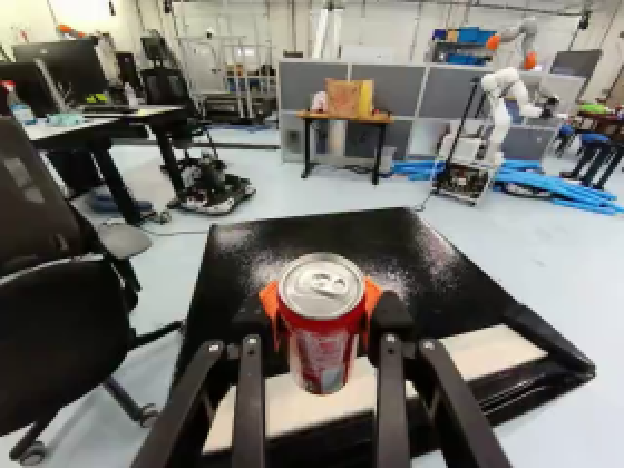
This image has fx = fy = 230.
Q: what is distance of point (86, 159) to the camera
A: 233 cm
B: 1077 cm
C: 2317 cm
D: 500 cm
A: A: 233 cm
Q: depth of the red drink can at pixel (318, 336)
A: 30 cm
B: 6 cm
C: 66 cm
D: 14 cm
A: D: 14 cm
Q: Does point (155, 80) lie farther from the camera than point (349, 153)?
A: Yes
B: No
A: B: No
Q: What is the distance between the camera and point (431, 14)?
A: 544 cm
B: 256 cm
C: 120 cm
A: A: 544 cm
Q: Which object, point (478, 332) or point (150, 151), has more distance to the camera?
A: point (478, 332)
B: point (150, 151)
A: B: point (150, 151)
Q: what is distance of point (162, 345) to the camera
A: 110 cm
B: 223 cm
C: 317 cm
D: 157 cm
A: A: 110 cm
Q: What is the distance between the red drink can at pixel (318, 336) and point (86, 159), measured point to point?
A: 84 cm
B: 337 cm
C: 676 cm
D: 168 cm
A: B: 337 cm
